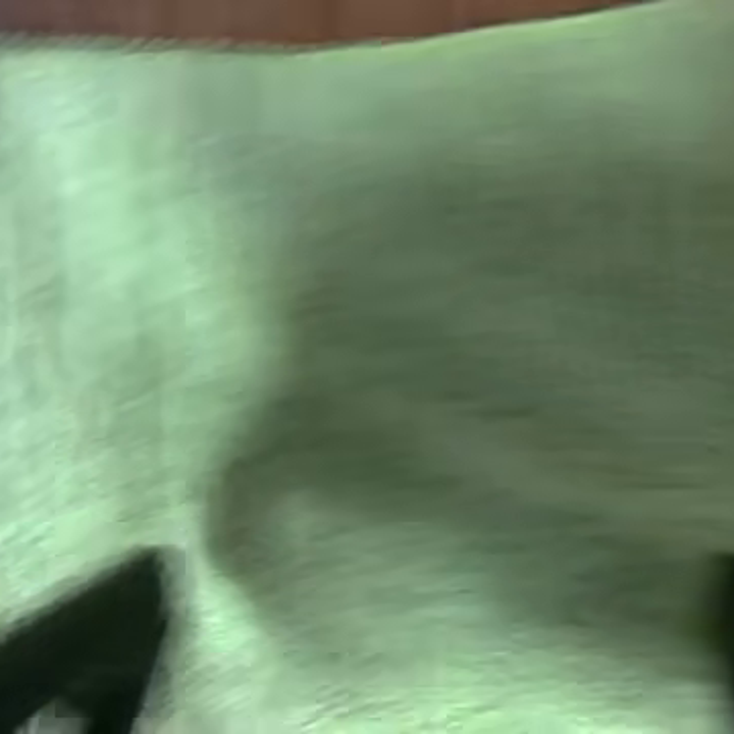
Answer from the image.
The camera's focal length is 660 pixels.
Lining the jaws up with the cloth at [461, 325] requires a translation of 0.1 inches right and 1.4 inches up.
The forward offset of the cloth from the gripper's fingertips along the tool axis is 0.8 inches.
